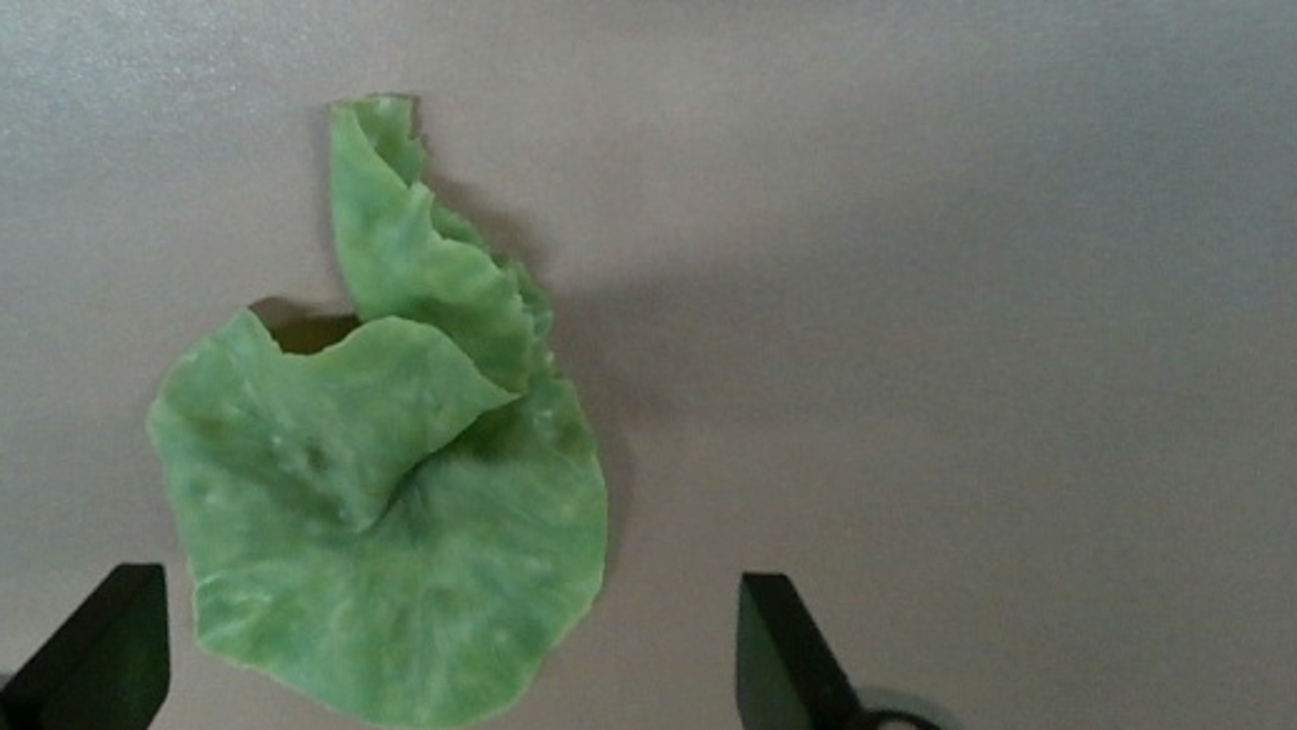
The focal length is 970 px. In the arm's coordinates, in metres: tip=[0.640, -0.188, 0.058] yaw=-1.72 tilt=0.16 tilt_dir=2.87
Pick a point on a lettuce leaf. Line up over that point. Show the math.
Lettuce leaf: at (386, 488)
Going straight down, the gripper lands at: (473, 471)
Gap right in the image ≈ -0.020 m
Gap up in the image ≈ -0.003 m
Image right, in the arm's axes = (cos(yaw), sin(yaw)) = (cos(-1.72), sin(-1.72)) = (-0.149, -0.989)
Image up, in the arm's axes = (-sin(yaw), cos(yaw)) = (0.989, -0.149)
Move = gap right · image right + gap up · image up = -0.020 · (-0.149, -0.989) + (-0.003) · (0.989, -0.149) = (0.000, 0.020) m
Target = tip + move = (0.640, -0.188) + (0.000, 0.020) = (0.640, -0.168) m
Distance to move = √(0.000² + 0.020²) = 0.02000 m
Lined up before the move (within 0.02 m)? 0.02000 ≥ 0.02, so no
